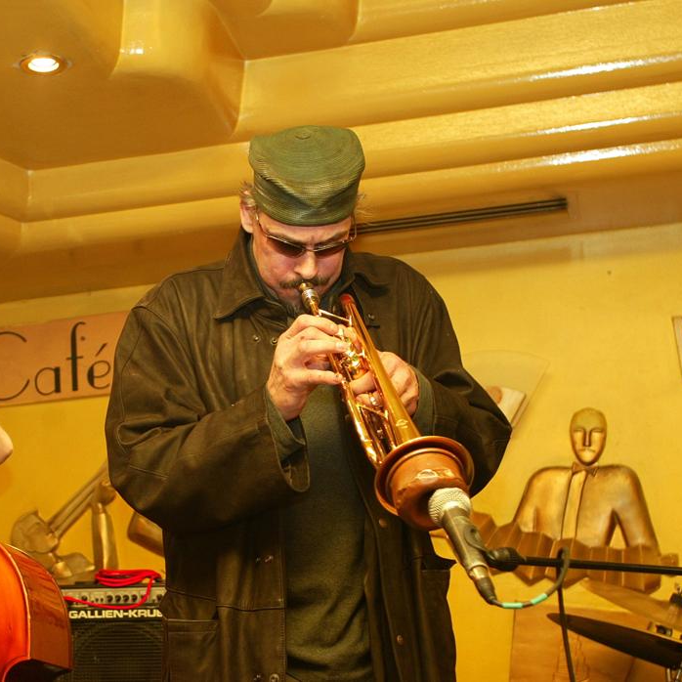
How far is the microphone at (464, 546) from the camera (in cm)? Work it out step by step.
Edge pixels: (451, 487), (487, 603)
Real size across the line of sight ≈ 15.2 cm
Size in the image = sqrt((487 - 451)^2 + (603 - 487)^2) = 121 px
Focal length ≈ 1240 px
Depth = focal length * real size / size in the image = 1240 * 15.2 / 121 = 155.8 cm
